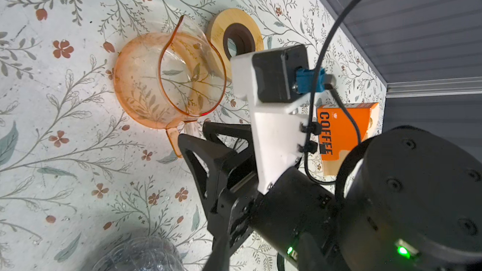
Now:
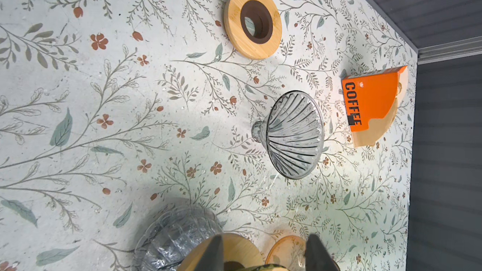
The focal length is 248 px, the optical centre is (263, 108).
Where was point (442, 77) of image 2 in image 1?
[407, 112]
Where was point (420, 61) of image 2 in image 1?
[388, 95]
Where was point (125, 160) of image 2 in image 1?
[78, 184]
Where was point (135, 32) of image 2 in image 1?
[106, 42]
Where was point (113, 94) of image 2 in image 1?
[72, 109]
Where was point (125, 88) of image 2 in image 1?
[87, 103]
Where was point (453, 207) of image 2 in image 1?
hidden
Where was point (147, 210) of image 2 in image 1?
[97, 241]
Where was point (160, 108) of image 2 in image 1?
[126, 127]
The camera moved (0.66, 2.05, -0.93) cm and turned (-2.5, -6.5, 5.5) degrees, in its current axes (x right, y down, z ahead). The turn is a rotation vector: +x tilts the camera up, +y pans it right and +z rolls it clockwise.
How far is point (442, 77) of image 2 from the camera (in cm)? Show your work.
In image 1: (407, 112)
Lens distortion: small
Corrected for the turn = (407, 112) rotated by (2.5, 6.5, -5.5) degrees = (447, 85)
Parallax in y = 85 - 77 = 8 px, too small to triangulate
Depth: about 81.7 cm
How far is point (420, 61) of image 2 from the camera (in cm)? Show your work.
In image 1: (388, 95)
Lens distortion: small
Corrected for the turn = (388, 95) rotated by (2.5, 6.5, -5.5) degrees = (424, 69)
Parallax in y = 69 - 61 = 8 px, too small to triangulate
Depth: about 87.5 cm
